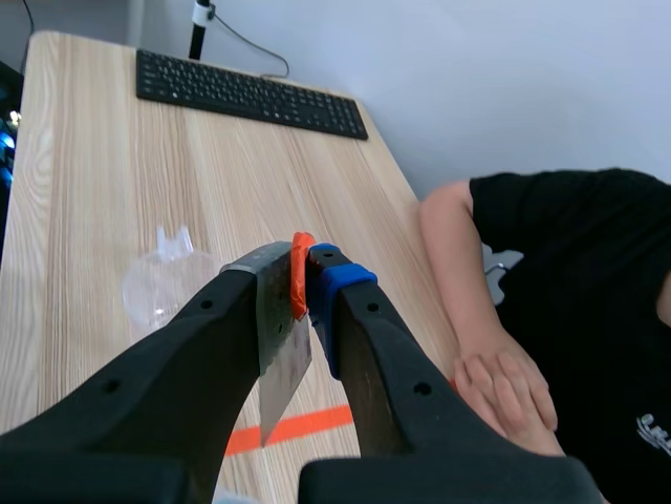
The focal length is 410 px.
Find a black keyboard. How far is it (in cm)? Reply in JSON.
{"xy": [169, 79], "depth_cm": 65.3}
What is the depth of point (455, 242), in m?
0.620
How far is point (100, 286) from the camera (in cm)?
41.6
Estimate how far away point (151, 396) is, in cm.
6.4
